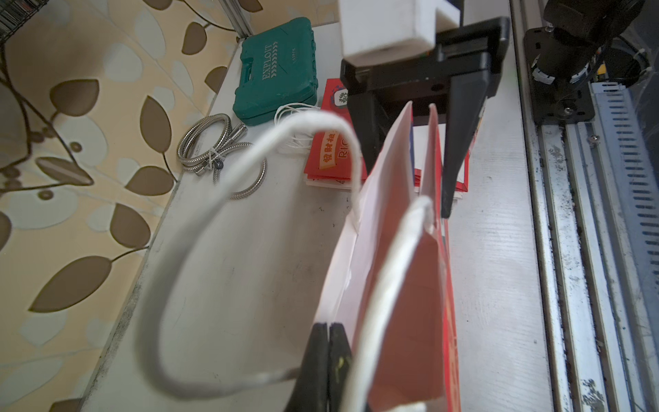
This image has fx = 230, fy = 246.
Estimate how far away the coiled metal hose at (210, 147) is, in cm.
52.7
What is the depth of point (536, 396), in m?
0.258
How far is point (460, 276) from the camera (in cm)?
32.1
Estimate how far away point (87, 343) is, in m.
0.442
